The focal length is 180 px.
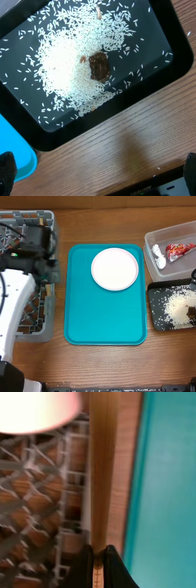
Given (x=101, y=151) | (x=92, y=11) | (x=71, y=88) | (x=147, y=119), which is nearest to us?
(x=92, y=11)

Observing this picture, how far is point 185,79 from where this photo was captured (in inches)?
11.30

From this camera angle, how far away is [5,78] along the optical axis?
275 millimetres

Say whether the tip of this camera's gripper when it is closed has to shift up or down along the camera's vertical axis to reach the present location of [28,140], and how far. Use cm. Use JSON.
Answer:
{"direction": "down", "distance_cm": 3.2}

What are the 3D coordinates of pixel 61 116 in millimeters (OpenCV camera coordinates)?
(-63, 31, 303)

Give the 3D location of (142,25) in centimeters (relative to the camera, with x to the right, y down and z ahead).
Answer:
(6.4, -10.4, 25.1)

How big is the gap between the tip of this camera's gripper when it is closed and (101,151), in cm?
25.1

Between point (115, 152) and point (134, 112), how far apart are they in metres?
0.090

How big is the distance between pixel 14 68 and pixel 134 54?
0.599ft

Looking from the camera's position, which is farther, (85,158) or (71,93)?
(85,158)

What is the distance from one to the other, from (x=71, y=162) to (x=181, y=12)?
31.6cm

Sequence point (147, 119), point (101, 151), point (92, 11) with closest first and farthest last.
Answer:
point (92, 11) → point (147, 119) → point (101, 151)

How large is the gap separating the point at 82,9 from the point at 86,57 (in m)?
0.067

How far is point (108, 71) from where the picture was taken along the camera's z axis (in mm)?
257

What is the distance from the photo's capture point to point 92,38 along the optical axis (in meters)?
0.255

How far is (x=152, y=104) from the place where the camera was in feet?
0.992

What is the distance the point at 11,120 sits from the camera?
268 mm

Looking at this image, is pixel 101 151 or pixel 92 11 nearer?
pixel 92 11

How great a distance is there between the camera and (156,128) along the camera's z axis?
32.1 cm

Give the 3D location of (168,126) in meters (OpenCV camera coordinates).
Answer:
(0.128, 0.051, 0.320)

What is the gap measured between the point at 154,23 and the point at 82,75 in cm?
12.9

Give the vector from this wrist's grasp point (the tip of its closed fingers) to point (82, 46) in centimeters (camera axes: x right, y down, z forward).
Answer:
(-2.4, -11.0, 16.4)

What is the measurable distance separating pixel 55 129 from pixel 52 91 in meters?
0.072

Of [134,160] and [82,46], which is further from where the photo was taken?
[134,160]

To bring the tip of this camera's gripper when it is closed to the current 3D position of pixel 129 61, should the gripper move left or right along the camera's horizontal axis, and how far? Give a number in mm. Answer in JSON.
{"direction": "right", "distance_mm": 47}

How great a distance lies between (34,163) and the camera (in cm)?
32.2

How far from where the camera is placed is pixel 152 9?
244mm
